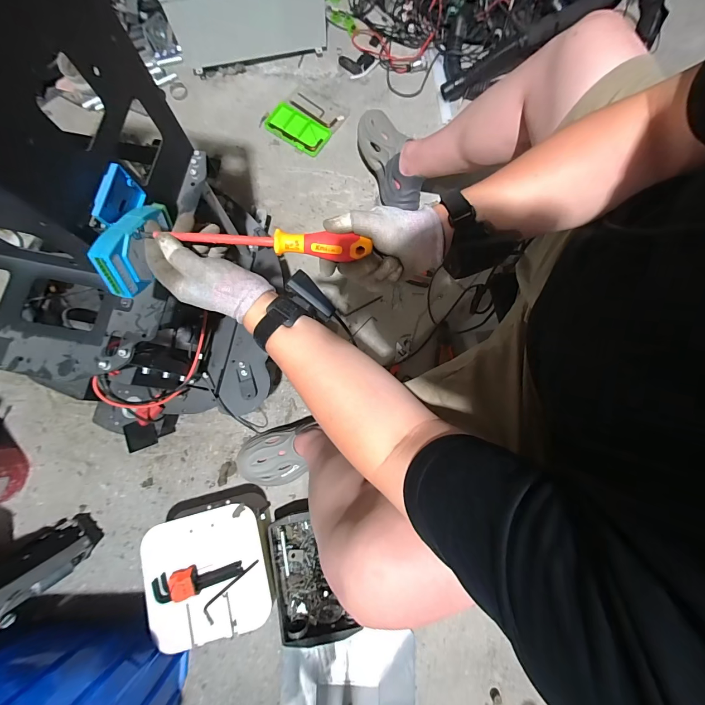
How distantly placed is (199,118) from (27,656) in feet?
4.403

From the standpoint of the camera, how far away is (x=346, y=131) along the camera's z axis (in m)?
0.989

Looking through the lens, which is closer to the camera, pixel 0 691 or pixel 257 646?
pixel 0 691

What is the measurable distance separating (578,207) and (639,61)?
1.030 feet

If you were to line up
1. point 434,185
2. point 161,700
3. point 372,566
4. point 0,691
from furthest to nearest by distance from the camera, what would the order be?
point 434,185
point 161,700
point 0,691
point 372,566

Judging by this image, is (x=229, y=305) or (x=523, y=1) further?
(x=523, y=1)

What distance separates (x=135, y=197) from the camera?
15.19 inches

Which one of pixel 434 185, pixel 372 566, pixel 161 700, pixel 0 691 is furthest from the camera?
pixel 434 185

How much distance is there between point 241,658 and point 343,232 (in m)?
0.940

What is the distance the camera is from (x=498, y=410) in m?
0.394

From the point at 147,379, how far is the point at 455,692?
92.0cm

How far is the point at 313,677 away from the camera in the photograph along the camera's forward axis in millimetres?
727

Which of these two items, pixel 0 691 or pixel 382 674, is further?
pixel 382 674

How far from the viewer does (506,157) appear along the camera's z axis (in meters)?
0.657

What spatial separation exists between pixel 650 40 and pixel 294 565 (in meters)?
1.842

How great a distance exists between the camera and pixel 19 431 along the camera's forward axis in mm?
822

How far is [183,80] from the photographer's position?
1008mm

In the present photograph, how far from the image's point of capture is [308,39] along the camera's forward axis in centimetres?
100.1

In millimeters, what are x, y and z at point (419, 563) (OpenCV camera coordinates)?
(60, 187, 295)

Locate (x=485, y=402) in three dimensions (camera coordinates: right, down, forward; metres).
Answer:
(0.161, 0.061, 0.402)

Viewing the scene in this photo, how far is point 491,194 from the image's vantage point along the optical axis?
0.352 meters

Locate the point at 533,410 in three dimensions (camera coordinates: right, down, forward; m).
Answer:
(0.209, 0.067, 0.383)

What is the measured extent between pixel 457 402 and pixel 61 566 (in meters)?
0.880
